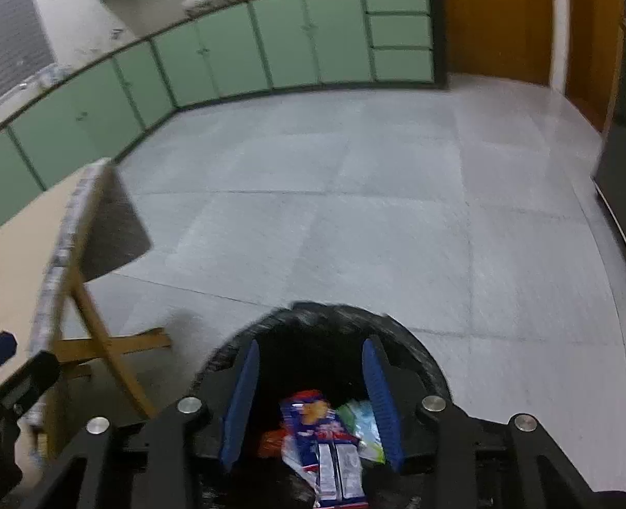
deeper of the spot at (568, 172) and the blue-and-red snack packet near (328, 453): spot at (568, 172)
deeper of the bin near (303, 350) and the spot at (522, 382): spot at (522, 382)
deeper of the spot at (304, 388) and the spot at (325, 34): spot at (325, 34)
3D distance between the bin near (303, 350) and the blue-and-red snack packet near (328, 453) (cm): 17.6
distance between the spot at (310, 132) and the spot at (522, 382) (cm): 142.5
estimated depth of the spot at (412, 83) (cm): 175.9
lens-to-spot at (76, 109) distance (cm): 147.6
